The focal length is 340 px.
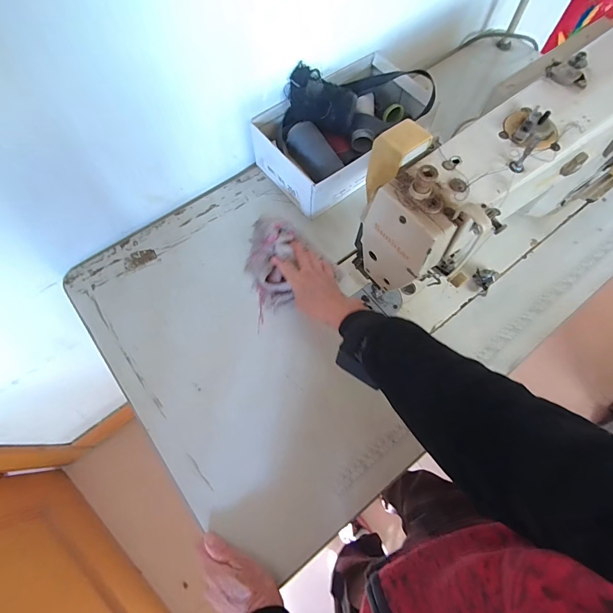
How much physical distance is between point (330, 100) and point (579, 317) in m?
1.389

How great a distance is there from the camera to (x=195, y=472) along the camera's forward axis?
1.466 feet

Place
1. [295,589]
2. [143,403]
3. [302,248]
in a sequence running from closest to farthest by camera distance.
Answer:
[143,403] → [302,248] → [295,589]

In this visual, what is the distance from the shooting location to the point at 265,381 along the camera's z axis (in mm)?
497

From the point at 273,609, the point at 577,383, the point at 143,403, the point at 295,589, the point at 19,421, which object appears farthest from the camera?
the point at 577,383

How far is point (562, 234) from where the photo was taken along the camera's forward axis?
57.2 centimetres

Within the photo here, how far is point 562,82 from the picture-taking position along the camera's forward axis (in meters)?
0.389

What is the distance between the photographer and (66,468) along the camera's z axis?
115.9 cm

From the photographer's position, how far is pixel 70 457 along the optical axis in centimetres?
112.6

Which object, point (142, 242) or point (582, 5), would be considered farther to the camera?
point (582, 5)

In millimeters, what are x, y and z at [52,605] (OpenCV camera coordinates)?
(-572, 675, 773)

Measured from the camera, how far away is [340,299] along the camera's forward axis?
44.4 centimetres

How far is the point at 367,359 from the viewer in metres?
0.376

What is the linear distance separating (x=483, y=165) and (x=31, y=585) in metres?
1.173

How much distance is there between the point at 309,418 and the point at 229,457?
0.120m

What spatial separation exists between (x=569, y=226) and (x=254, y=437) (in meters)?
0.612

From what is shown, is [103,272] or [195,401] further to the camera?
[103,272]

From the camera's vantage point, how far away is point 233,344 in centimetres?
51.1

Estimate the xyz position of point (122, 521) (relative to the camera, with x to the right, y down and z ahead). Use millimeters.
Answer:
(-670, 784, 1250)

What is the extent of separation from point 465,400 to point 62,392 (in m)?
1.013

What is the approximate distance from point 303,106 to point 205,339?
399 millimetres

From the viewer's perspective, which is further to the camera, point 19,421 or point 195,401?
point 19,421

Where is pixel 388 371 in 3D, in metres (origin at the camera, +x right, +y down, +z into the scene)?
(0.084, 0.066, 0.351)
